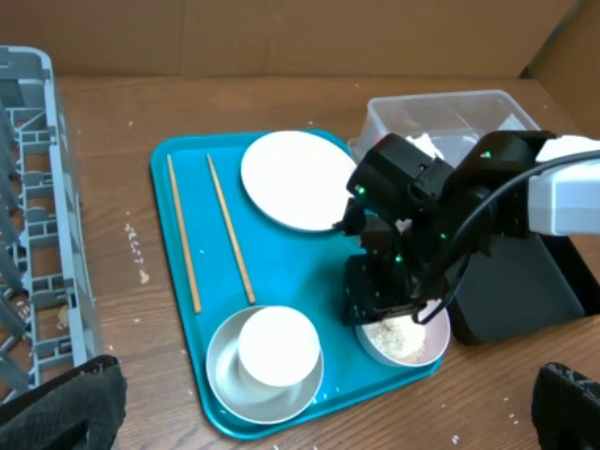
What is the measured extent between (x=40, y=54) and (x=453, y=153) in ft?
2.118

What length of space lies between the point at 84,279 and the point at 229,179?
0.788 feet

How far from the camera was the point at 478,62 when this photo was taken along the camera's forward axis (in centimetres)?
92.2

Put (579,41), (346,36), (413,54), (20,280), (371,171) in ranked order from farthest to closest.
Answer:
(579,41)
(413,54)
(346,36)
(20,280)
(371,171)

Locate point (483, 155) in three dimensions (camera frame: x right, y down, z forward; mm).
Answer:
(140, -53, 317)

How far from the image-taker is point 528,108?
0.947 meters

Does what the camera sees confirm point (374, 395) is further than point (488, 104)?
No

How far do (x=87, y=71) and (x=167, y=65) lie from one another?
0.117 meters

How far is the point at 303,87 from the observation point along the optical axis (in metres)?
0.785

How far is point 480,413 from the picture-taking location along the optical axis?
50.8 centimetres

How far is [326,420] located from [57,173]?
379 mm

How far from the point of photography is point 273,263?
556 mm

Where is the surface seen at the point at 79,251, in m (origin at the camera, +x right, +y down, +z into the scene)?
(-0.223, 0.028, 0.448)

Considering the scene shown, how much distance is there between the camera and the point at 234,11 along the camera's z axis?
65.4 cm

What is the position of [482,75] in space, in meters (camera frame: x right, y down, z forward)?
(0.424, -0.347, 0.964)

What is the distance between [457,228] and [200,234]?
0.337 metres

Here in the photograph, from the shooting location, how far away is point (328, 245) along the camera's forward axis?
59.4 cm

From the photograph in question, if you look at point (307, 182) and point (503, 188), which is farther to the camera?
point (307, 182)

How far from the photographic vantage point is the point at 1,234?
0.476m

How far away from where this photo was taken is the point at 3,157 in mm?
519

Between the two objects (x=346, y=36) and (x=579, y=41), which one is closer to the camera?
(x=346, y=36)

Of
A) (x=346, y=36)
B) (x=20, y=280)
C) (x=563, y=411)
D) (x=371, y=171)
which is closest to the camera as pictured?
(x=563, y=411)

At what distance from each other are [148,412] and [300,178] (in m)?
0.365
